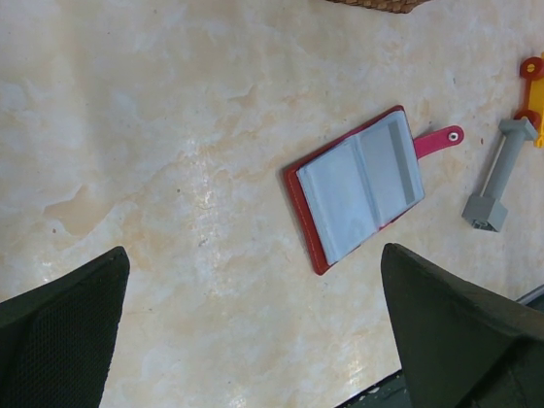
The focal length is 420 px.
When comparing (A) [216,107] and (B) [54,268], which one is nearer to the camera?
(B) [54,268]

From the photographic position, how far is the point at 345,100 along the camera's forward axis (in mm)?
382

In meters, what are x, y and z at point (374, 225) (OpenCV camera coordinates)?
(0.098, 0.021, 0.406)

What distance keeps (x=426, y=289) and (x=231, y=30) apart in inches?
10.40

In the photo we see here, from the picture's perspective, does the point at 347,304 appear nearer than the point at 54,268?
No

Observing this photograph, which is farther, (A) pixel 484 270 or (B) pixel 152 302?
(A) pixel 484 270

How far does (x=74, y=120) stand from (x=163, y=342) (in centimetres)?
17.0

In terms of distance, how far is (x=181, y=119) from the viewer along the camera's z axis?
300mm

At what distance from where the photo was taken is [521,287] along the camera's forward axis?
595mm

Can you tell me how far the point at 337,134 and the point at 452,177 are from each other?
0.179m

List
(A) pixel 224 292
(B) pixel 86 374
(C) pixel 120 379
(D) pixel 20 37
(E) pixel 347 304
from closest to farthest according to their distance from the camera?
(B) pixel 86 374
(D) pixel 20 37
(C) pixel 120 379
(A) pixel 224 292
(E) pixel 347 304

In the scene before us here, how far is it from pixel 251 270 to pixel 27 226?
0.552 feet

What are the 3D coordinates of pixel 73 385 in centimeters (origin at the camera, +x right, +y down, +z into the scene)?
(-4.9, 4.5, 10.2)

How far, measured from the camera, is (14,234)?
9.82 inches

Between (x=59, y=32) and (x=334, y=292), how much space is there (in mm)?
308

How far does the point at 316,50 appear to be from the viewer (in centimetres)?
35.8

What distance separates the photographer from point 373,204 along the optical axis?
402 millimetres

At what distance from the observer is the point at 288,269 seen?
0.368 meters

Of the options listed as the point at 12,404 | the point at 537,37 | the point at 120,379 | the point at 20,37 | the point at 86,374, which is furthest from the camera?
the point at 537,37

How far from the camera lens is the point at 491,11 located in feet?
1.600

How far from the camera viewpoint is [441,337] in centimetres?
10.2

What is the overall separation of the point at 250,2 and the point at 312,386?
342 mm

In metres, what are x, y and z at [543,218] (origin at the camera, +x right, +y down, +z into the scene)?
(0.387, 0.020, 0.607)
